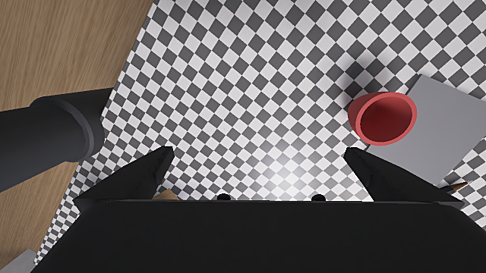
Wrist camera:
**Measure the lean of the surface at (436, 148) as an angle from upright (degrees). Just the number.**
90

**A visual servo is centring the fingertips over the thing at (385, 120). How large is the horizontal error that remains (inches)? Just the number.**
4

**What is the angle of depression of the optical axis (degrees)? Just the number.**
69

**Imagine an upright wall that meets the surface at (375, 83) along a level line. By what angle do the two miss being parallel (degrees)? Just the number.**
90

